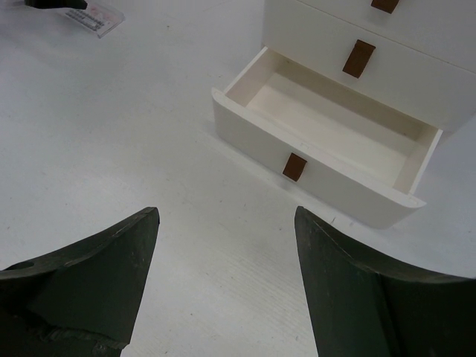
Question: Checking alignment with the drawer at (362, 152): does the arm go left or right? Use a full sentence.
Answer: With respect to the fingers, the drawer at (362, 152) is located on the right.

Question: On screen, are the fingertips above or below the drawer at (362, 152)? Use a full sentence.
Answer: The fingertips appear below the drawer at (362, 152) in the photo.

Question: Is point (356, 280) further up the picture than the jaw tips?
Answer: No.

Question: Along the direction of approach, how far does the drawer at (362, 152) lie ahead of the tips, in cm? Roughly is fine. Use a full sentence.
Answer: The forward offset of the drawer at (362, 152) from the gripper's fingertips along the gripper's axis is 20 centimetres.

